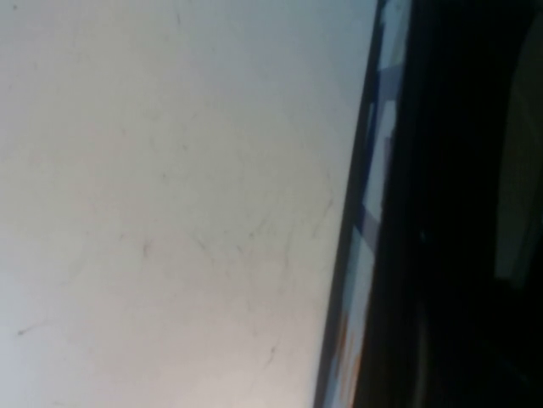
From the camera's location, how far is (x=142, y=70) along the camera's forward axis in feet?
0.47

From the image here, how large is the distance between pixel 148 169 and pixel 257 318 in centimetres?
5.3

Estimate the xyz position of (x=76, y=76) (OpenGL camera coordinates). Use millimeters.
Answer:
(-53, 38, -143)

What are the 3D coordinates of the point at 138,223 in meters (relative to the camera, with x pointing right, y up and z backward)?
(-0.038, -0.003, -0.148)

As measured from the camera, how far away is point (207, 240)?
0.15 metres

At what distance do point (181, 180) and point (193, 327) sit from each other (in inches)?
1.70

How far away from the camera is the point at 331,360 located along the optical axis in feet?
0.49

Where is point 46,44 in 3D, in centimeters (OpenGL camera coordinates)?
(-6.1, 4.6, -14.1)

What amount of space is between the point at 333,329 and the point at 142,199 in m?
0.07

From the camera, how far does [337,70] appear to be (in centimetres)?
13.8

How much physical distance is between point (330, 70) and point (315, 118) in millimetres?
13

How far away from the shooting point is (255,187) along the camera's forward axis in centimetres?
14.5

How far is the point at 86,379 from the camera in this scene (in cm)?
15.7

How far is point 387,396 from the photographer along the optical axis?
7.0cm

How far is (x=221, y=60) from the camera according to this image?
14.0 cm

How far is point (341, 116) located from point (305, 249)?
3.8 centimetres

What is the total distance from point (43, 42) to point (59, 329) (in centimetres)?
8.2

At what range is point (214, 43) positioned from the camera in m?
0.14
